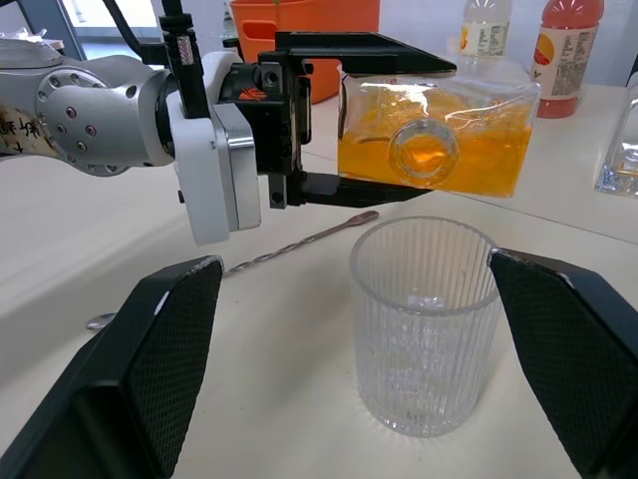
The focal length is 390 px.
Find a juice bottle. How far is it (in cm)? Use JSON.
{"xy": [570, 22], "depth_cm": 44.2}
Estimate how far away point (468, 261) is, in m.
0.181
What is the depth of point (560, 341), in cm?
7.3
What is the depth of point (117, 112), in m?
0.178
